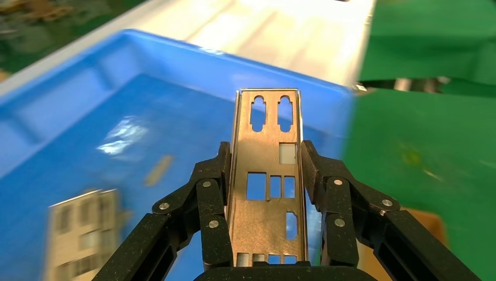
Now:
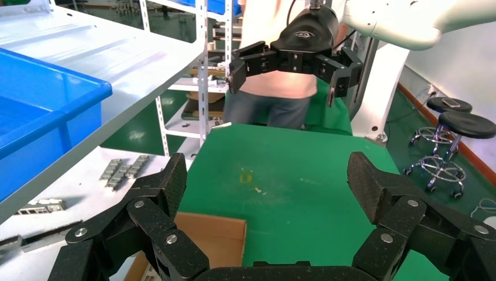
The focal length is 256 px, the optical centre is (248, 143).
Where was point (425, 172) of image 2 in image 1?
out of view
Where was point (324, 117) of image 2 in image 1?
[475, 67]
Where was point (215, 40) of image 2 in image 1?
out of view
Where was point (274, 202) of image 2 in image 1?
[453, 190]
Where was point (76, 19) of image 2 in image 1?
out of view
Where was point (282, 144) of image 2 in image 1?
[444, 115]
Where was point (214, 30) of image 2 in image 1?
out of view
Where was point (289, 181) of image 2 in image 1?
[466, 163]
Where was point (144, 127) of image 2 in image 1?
hidden
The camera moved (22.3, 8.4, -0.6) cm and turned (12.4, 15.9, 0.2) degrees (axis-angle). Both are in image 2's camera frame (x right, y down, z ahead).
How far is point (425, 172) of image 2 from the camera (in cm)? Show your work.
Same point in image 1: out of view, so can't triangulate
Estimated depth ≈ 203.4 cm
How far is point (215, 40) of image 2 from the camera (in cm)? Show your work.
Same point in image 1: out of view, so can't triangulate
Estimated depth ≈ 239.4 cm
